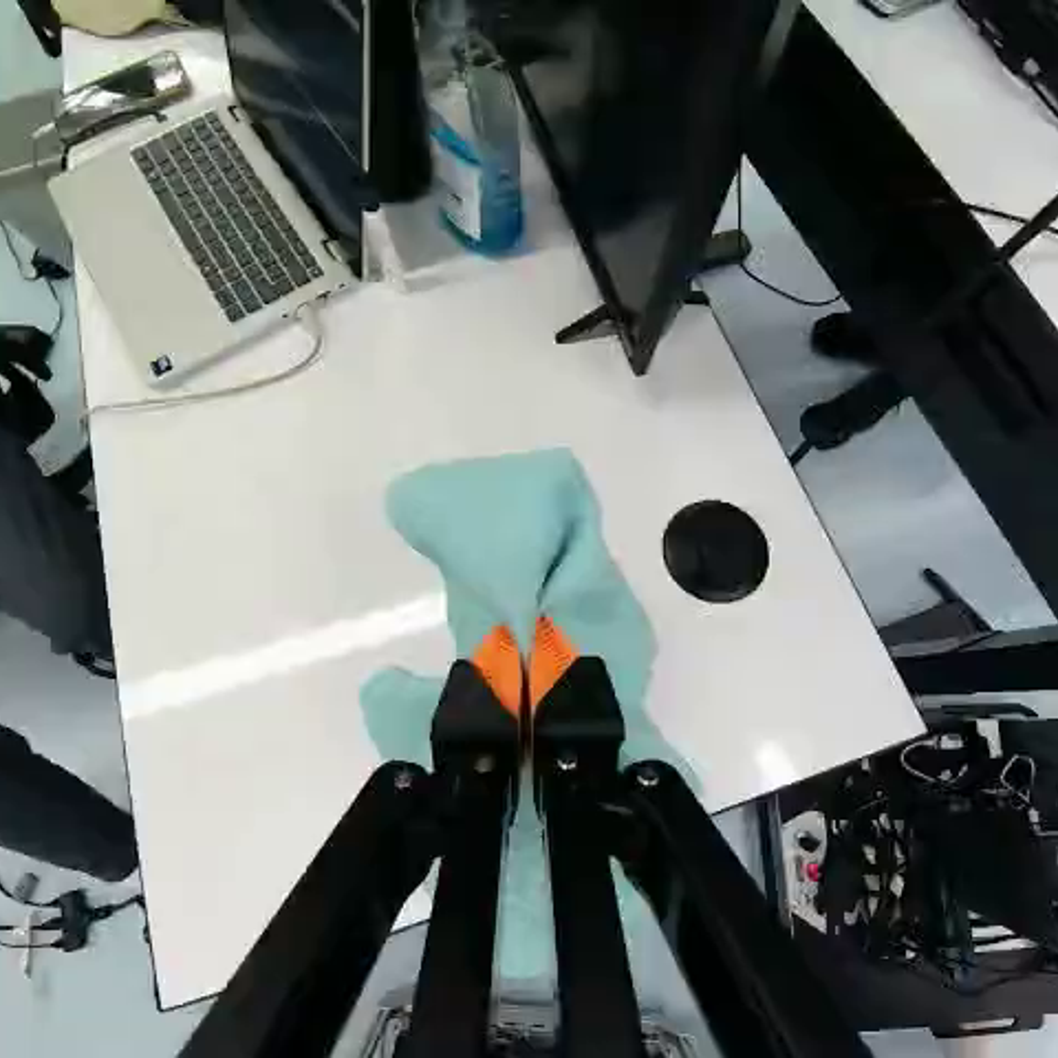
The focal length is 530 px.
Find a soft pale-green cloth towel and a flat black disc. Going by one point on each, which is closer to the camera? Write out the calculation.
Soft pale-green cloth towel: pixel (501, 519), depth ~ 20.6 cm
Flat black disc: pixel (713, 552), depth ~ 44.7 cm
Compare the depths: 20.6 < 44.7
Closer to the camera: soft pale-green cloth towel
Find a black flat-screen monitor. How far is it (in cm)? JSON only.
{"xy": [644, 131], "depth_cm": 31.9}
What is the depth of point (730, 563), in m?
0.445
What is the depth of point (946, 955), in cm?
86.1
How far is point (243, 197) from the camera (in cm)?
53.8
